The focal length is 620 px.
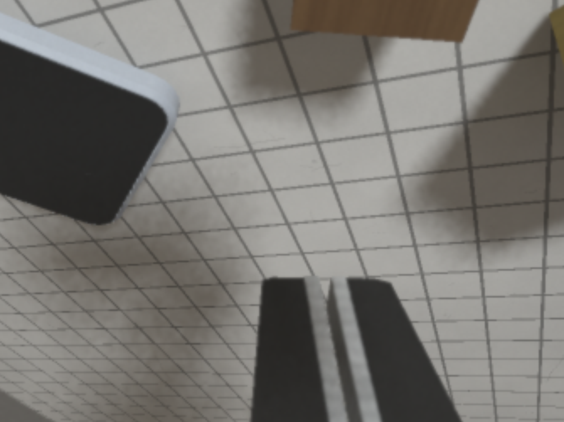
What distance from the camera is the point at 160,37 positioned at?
14.4cm

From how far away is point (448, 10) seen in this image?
0.331 feet

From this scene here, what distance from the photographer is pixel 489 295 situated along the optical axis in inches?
9.20

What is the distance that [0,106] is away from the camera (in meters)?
0.15

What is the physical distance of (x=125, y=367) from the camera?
0.34 meters

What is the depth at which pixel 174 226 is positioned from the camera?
21.3cm

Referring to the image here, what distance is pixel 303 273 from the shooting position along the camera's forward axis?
23.3 centimetres

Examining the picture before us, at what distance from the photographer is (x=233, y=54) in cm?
14.7

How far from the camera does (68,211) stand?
195 millimetres
